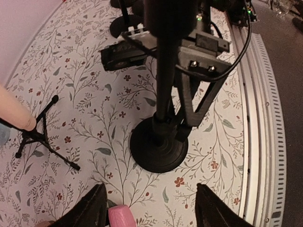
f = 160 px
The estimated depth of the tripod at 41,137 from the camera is 0.29 meters.
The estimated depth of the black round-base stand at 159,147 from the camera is 0.29 meters.
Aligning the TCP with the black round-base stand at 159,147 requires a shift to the right.
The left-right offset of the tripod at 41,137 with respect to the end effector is 0.23 meters to the left.
